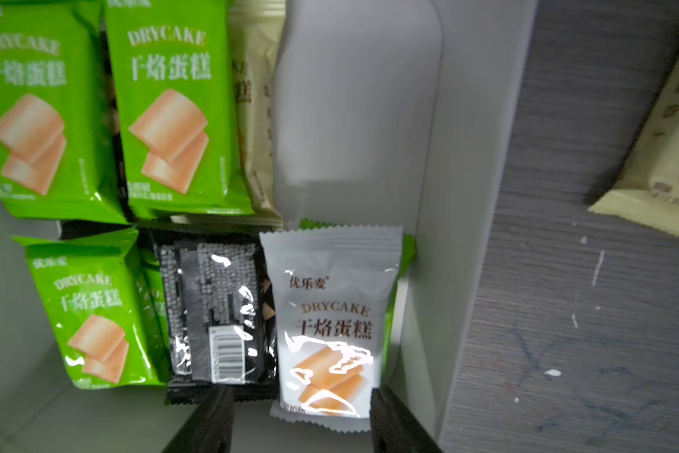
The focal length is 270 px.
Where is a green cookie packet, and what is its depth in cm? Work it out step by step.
Position in the image: (168, 39)
Edges: (118, 112), (233, 99)
Size in the image = √((233 - 118)² + (112 - 99)²) = 116 px
Real size ≈ 4.1 cm
Distance from the camera = focal length × real size / size in the image = 270 × 4.1 / 116 = 9.5 cm
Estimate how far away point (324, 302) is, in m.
0.108
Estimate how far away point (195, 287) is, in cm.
11.1
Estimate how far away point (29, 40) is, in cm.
9.0
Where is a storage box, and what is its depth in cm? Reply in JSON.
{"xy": [397, 80], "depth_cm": 11.4}
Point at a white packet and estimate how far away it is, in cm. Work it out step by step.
Position in the image: (333, 269)
Edges: (330, 227), (346, 416)
Size in the image = √((346 - 330)² + (416 - 227)²) = 190 px
Real size ≈ 7.7 cm
Distance from the camera = focal length × real size / size in the image = 270 × 7.7 / 190 = 10.9 cm
